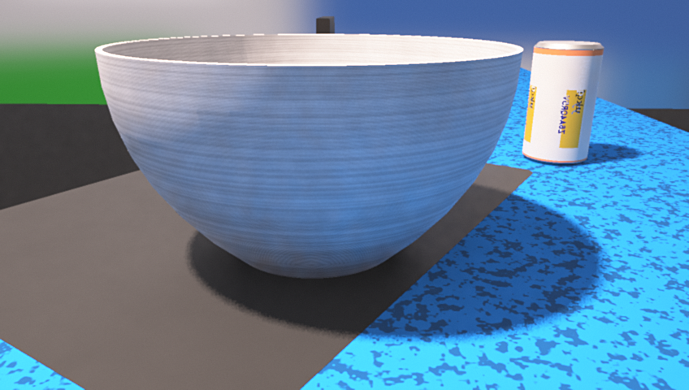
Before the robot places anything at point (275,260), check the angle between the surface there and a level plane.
48 degrees
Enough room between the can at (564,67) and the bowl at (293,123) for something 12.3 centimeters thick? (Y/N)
Y
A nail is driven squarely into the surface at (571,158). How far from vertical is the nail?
90 degrees
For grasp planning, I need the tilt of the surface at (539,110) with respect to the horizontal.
90 degrees
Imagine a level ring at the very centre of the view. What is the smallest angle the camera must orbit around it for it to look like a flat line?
19 degrees
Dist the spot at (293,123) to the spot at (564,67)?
39.4 centimeters
